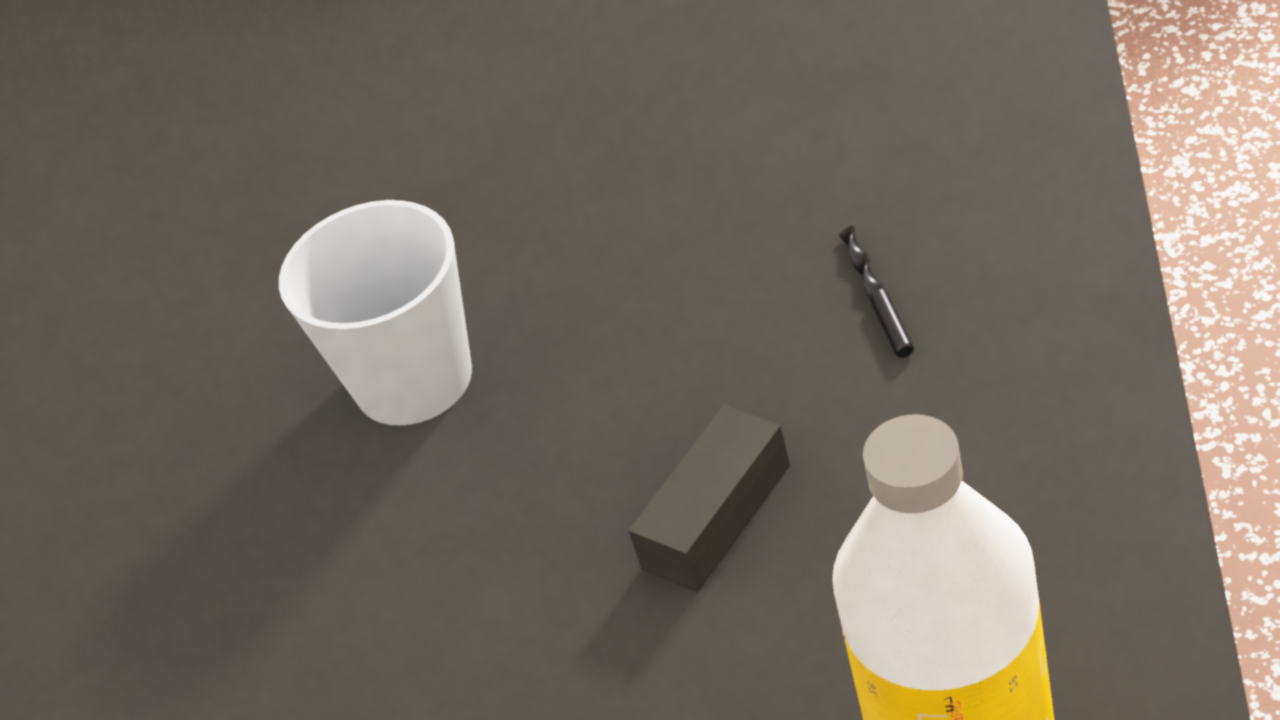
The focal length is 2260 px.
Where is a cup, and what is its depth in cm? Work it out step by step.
Pixel: (374, 282)
Opposite edges: (331, 216), (461, 395)
Size in pixels = √((461 − 331)² + (395 − 216)²) = 221 px
Real size ≈ 10.2 cm
Depth = focal length × real size / size in pixels = 2260 × 10.2 / 221 = 104.3 cm
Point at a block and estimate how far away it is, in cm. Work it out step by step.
Pixel: (710, 498)
Opposite edges: (653, 574), (766, 420)
Size in pixels = √((766 − 653)² + (574 − 420)²) = 191 px
Real size ≈ 8.2 cm
Depth = focal length × real size / size in pixels = 2260 × 8.2 / 191 = 97.0 cm
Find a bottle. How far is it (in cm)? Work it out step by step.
Pixel: (938, 590)
Opposite edges: (833, 586), (1032, 560)
Size in pixels = √((1032 − 833)² + (586 − 560)²) = 201 px
Real size ≈ 6.6 cm
Depth = focal length × real size / size in pixels = 2260 × 6.6 / 201 = 74.2 cm
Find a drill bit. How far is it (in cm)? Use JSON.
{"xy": [878, 297], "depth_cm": 103.7}
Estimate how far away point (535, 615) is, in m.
0.962
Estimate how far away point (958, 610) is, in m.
0.728
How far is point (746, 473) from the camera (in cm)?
95.8
